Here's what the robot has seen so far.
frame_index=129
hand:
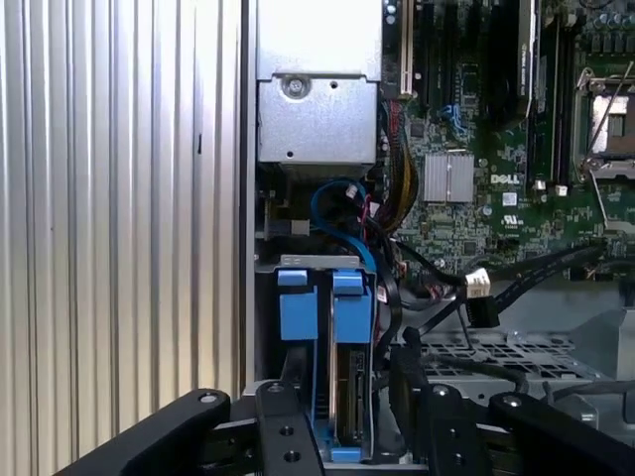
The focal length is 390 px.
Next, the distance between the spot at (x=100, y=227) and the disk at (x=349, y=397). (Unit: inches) Roughly 11.4 inches.
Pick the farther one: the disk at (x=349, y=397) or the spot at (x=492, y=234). The spot at (x=492, y=234).
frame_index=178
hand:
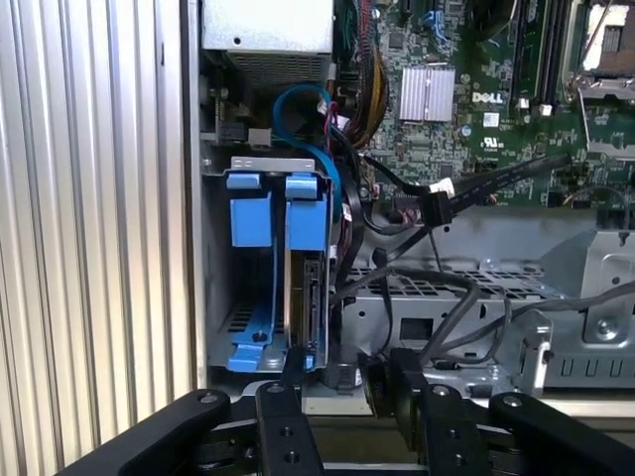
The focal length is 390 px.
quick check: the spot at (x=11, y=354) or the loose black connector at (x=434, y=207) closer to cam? The loose black connector at (x=434, y=207).
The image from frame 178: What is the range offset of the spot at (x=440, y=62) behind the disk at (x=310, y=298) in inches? Roughly 3.9 inches.
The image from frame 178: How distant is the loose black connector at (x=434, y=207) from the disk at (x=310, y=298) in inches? Roughly 3.6 inches.
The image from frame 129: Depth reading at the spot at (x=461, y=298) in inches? Roughly 13.4 inches.
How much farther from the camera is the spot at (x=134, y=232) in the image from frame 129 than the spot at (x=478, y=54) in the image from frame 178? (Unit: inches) 1.9 inches.
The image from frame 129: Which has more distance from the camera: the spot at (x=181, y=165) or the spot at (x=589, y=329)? The spot at (x=181, y=165).
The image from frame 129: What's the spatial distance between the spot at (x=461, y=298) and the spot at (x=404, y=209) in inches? Roughly 4.3 inches.
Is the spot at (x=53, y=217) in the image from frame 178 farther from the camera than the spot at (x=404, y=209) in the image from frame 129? Yes.
